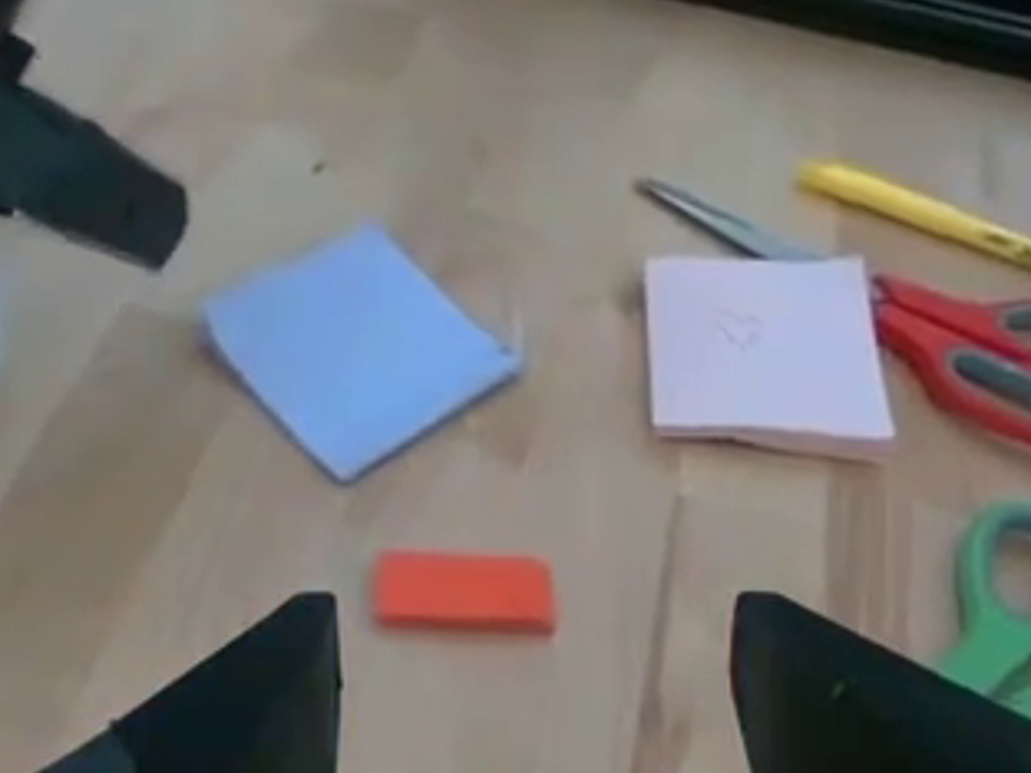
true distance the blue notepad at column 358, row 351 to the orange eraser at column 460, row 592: 94mm
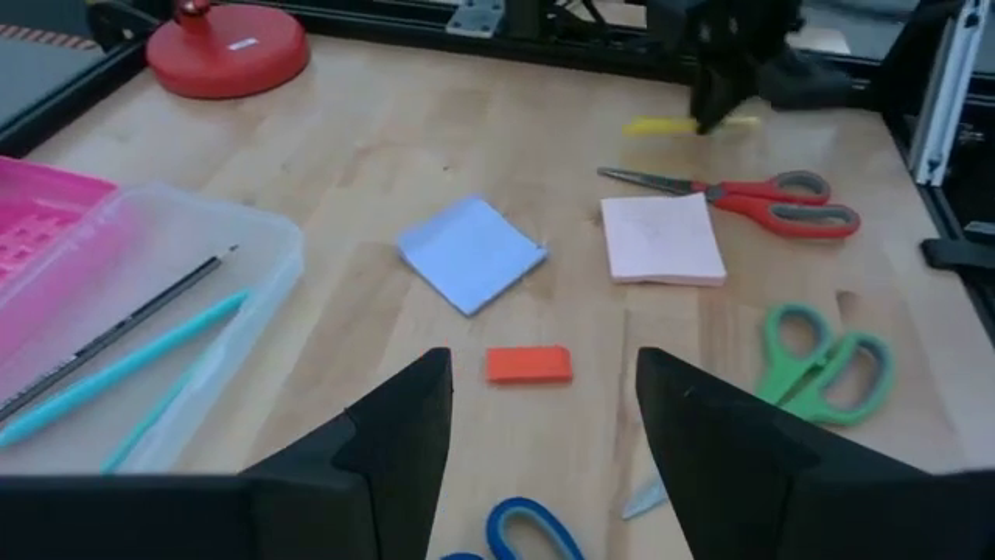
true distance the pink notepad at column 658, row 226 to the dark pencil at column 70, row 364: 371mm
